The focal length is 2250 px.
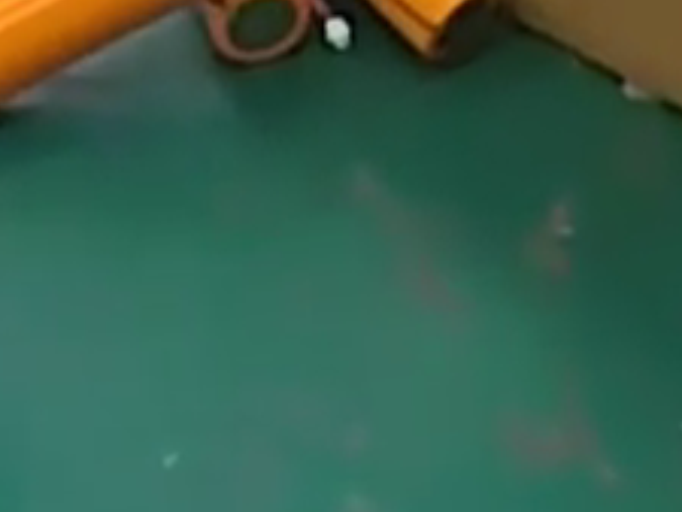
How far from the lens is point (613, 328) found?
17.09 inches

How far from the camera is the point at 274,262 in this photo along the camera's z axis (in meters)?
0.448

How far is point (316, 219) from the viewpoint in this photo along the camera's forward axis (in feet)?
1.499

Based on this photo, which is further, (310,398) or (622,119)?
(622,119)

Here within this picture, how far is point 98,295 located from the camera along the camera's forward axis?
0.442m

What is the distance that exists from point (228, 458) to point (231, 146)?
0.303 feet

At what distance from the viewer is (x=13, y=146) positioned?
476 millimetres

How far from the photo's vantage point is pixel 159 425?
1.357 feet

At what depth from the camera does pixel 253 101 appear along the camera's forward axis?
0.488m

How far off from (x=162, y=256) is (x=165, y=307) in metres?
0.015

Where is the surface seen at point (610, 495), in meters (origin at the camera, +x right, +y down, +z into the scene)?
(0.048, 0.042, 0.400)

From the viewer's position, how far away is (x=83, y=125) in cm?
48.2

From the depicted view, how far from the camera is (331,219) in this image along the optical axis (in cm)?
45.7

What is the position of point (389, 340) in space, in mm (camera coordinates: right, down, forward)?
(9, 16, 430)

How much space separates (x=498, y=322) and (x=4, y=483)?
9.9 centimetres

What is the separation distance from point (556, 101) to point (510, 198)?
0.034m

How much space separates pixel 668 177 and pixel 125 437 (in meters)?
0.130

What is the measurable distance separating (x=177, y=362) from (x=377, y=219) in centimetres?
5.5

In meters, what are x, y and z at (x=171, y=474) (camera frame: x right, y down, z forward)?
(-0.030, 0.039, 0.405)
